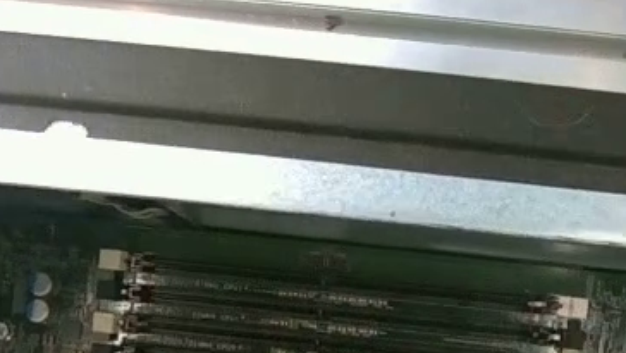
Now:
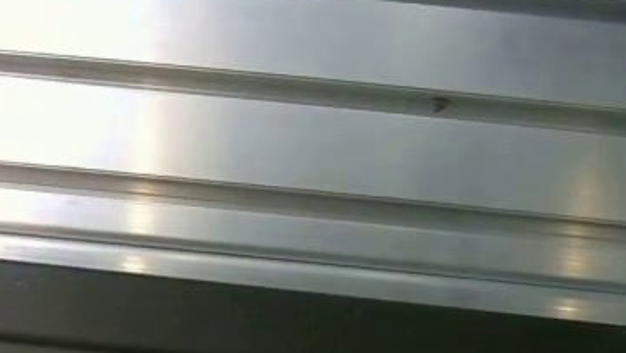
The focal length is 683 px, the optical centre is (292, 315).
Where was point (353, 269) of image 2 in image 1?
hidden
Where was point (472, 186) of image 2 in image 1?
hidden
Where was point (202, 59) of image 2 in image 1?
out of view
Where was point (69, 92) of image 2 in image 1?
out of view
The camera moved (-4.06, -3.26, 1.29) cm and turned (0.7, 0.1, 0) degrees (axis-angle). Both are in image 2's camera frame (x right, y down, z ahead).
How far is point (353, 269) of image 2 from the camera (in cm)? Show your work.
In image 1: hidden, so can't triangulate
Depth by eye ~ 24.8 cm
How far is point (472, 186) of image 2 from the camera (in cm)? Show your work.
In image 1: hidden, so can't triangulate
Depth by eye ~ 24.4 cm
